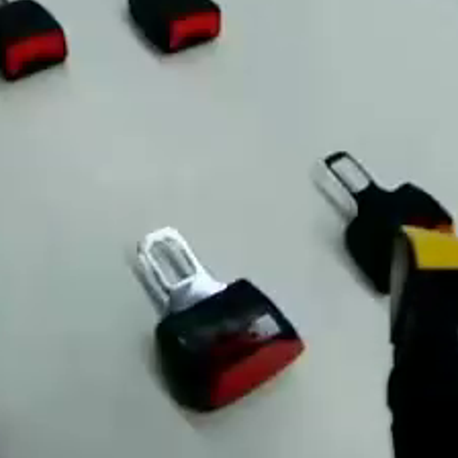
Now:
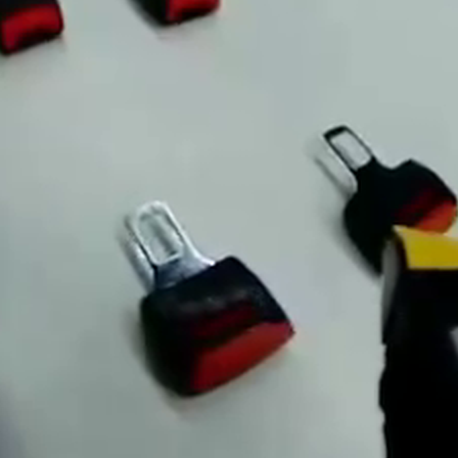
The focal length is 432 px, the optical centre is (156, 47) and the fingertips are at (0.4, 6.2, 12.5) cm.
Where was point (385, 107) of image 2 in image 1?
[380, 131]
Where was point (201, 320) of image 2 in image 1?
[216, 341]
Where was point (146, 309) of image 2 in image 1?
[161, 332]
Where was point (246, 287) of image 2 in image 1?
[258, 307]
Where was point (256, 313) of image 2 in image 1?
[268, 332]
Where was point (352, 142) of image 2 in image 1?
[351, 167]
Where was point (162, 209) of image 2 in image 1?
[173, 235]
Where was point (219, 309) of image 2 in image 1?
[233, 330]
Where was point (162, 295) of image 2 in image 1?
[177, 318]
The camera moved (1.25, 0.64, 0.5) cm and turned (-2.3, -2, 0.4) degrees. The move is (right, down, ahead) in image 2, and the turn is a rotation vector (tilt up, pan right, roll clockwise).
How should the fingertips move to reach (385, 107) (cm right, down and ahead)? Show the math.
Same point in image 1: (380, 131)
Lens distortion: too large to triangulate
Depth by eye ≈ 25.9 cm
Right of the camera ≈ 15.3 cm
Down from the camera ≈ 4.0 cm
Offset = (right, down, depth) − fingertips = (15.3, 4.0, 25.9) − (0.4, 6.2, 12.5) = (14.9, -2.2, 13.4) cm
Would the fingertips close on that exact spot? no
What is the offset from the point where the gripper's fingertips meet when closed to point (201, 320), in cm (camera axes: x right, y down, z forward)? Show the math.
Same point in image 1: (216, 341)
Lens distortion: too large to triangulate
Depth by eye ≈ 13.4 cm
Right of the camera ≈ 1.6 cm
Down from the camera ≈ 9.9 cm
Offset = (right, down, depth) − fingertips = (1.6, 9.9, 13.4) − (0.4, 6.2, 12.5) = (1.2, 3.7, 0.9) cm
Would the fingertips close on that exact spot? no
